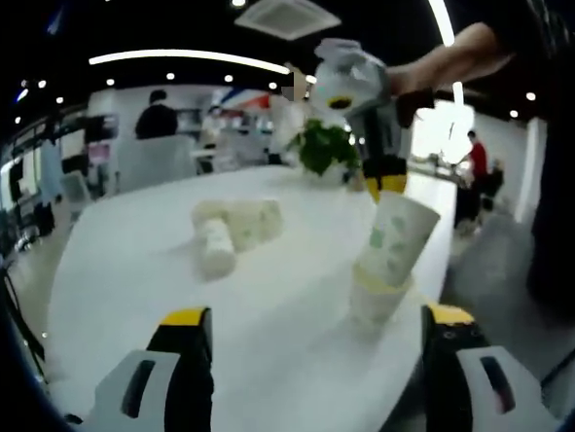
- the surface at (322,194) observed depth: 79.5 centimeters
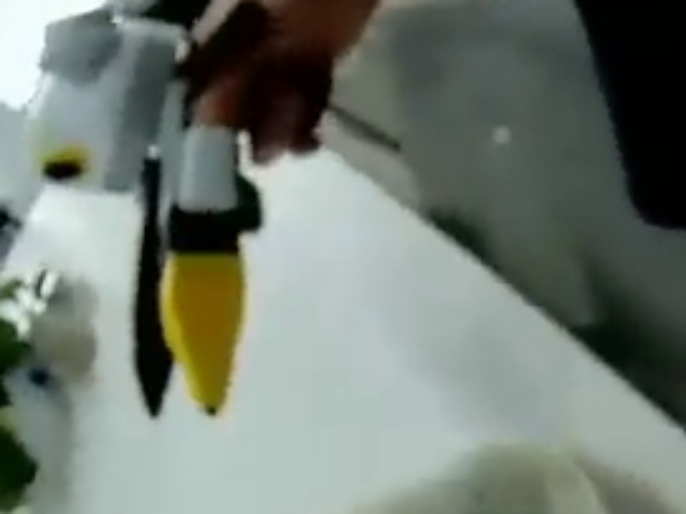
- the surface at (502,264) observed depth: 35.6 centimeters
